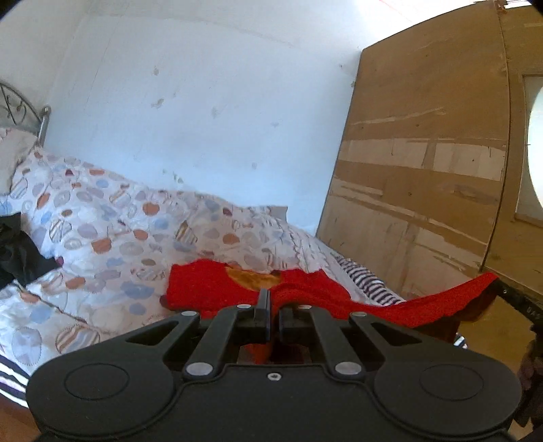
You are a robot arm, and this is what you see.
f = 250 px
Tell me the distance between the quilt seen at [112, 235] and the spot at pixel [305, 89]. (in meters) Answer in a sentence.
My estimate is 1.67 m.

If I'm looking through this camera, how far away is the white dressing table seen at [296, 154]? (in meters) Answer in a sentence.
This photo doesn't show any white dressing table.

